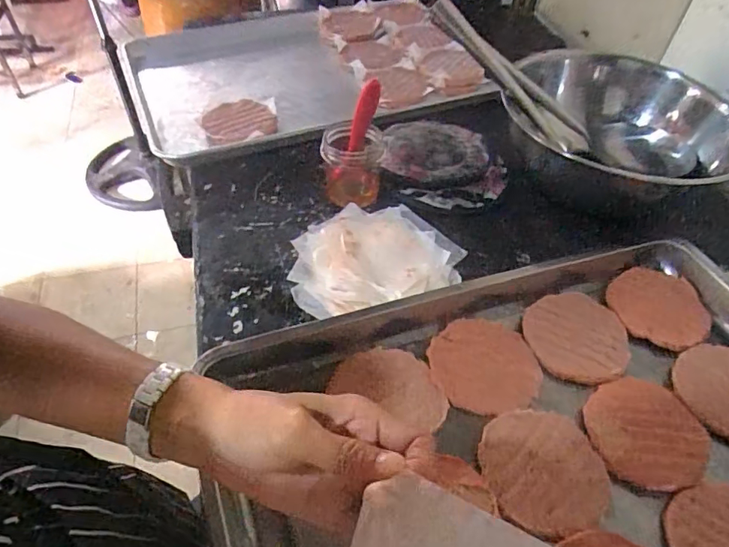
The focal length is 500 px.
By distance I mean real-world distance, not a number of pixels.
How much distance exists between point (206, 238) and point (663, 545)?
0.591 metres

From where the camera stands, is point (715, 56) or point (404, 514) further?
point (715, 56)

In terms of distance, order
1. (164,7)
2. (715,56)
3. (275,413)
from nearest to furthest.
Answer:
(275,413)
(715,56)
(164,7)

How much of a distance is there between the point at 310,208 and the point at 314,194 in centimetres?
3.0

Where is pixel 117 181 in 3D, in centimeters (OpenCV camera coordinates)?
(-95.0, -35.3, 197.3)

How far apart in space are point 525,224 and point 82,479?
1.856ft

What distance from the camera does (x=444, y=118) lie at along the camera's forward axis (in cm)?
82.4

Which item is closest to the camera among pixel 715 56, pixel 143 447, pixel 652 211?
pixel 143 447

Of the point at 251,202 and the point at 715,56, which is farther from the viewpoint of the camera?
the point at 715,56

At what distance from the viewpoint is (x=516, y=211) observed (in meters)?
0.662

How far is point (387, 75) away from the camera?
0.926 metres

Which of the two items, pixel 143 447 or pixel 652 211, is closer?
pixel 143 447

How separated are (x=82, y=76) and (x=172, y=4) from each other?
1.485 metres

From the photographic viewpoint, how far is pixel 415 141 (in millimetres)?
747

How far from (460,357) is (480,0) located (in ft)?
3.858

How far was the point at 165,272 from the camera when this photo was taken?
177.5 centimetres

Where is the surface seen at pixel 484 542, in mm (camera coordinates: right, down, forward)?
(55, 122, 222)

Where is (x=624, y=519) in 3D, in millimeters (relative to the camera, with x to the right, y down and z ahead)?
(220, 208, 413)

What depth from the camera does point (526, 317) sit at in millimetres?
556

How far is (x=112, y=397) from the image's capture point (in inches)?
11.87

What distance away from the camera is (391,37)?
1.009 m

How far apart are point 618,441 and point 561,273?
0.643 ft

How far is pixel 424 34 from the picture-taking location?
0.982 meters
